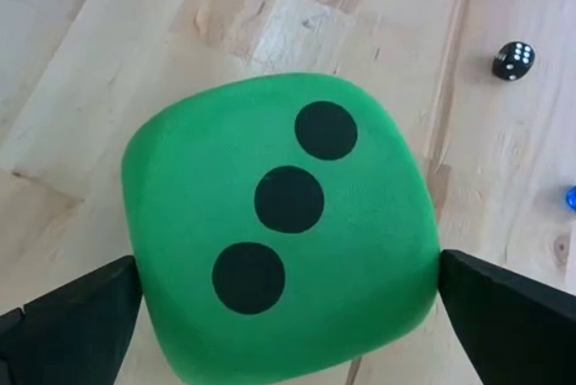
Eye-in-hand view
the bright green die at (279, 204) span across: 3.0 inches
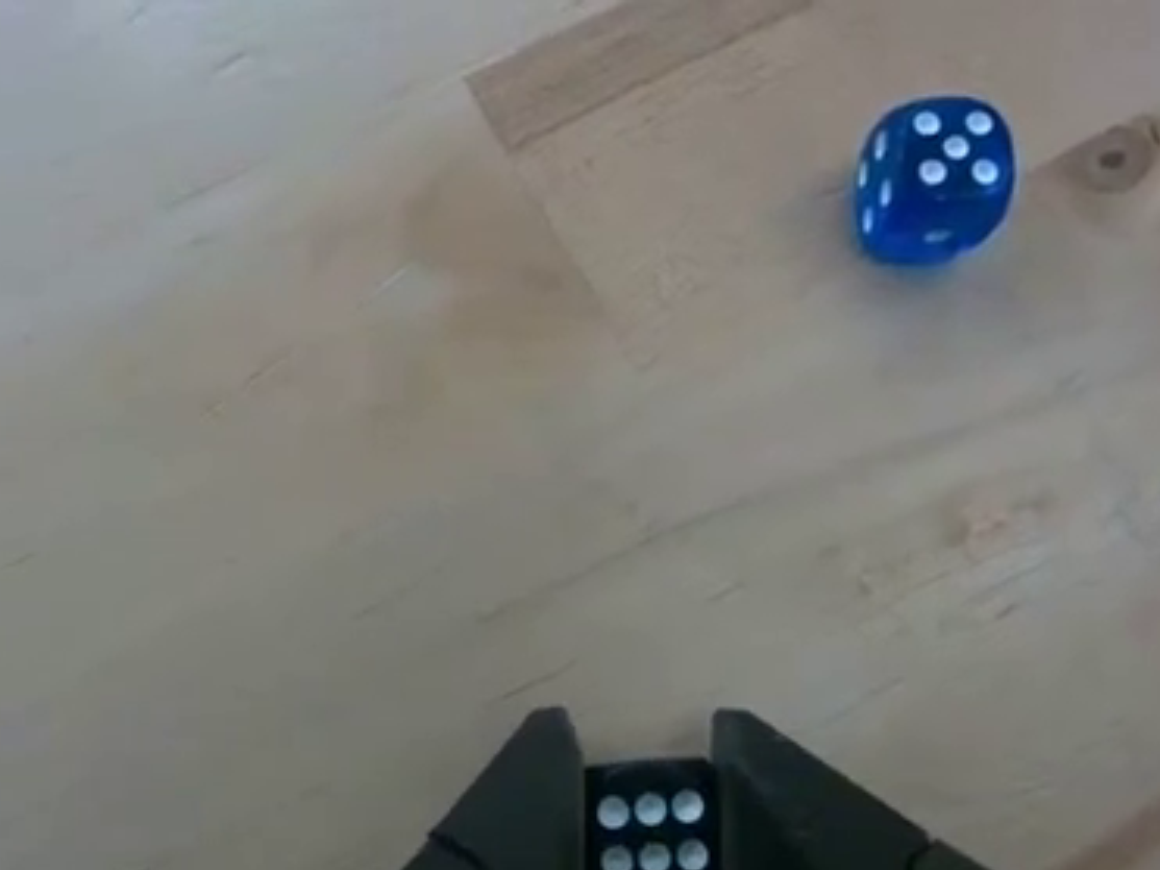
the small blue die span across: 0.7 inches
